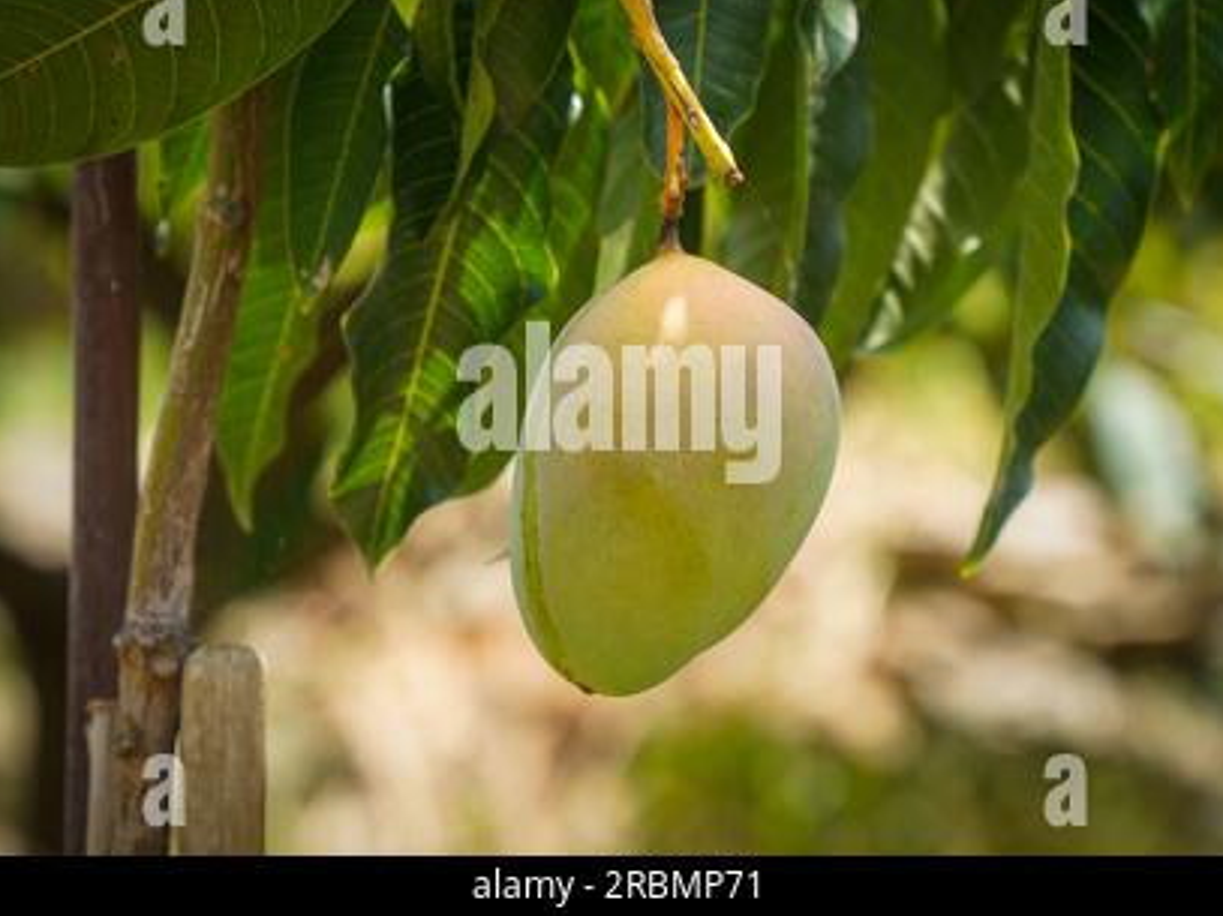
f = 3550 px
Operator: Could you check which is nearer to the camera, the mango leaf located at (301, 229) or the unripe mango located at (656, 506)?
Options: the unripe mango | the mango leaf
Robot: the unripe mango
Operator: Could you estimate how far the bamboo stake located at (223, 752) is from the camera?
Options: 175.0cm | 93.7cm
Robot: 93.7cm
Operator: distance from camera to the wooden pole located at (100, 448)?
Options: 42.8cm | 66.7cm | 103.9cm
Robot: 103.9cm
